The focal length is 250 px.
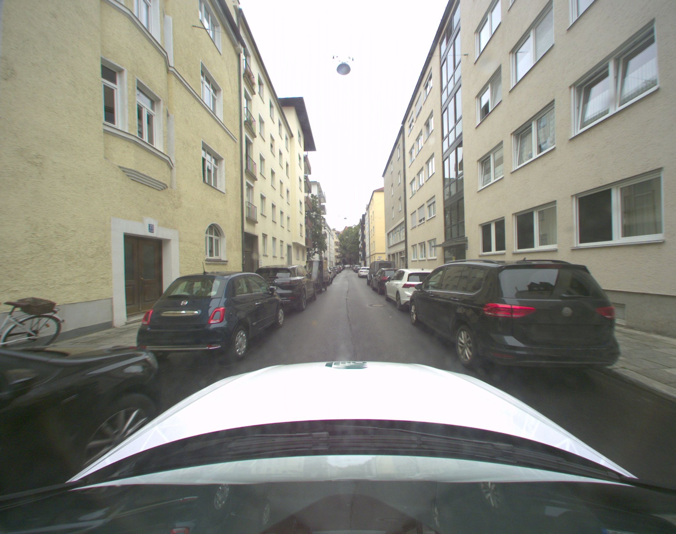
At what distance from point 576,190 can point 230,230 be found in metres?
13.1

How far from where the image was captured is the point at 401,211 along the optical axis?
86.9ft

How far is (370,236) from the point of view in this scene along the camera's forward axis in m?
63.9

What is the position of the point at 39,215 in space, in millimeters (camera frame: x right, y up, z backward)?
(-5735, 939, -4787)

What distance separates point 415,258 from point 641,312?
16.6 meters

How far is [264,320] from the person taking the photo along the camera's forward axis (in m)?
5.39

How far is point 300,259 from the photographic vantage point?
31.9 m

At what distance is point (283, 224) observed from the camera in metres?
23.8

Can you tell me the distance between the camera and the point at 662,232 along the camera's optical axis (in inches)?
182

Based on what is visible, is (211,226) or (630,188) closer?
(630,188)

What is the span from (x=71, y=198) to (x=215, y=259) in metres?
6.40

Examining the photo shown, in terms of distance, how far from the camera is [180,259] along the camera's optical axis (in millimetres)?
8815

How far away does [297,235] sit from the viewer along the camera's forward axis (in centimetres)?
2790

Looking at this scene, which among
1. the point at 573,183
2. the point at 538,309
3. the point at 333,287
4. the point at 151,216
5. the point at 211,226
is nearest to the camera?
the point at 538,309

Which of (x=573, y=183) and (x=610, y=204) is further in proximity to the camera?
(x=573, y=183)

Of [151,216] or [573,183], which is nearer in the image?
[573,183]

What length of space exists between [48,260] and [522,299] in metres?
8.13

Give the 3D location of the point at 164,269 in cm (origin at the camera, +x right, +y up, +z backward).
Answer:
(-585, -15, -832)

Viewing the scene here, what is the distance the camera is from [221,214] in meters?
11.8

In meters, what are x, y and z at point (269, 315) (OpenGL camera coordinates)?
(-1.62, -1.09, -5.58)

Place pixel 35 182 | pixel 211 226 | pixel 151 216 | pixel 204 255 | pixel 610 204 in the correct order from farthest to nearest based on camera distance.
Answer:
pixel 211 226, pixel 204 255, pixel 151 216, pixel 610 204, pixel 35 182

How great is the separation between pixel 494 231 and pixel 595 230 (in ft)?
13.2

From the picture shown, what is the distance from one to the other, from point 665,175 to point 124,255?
11.7 meters
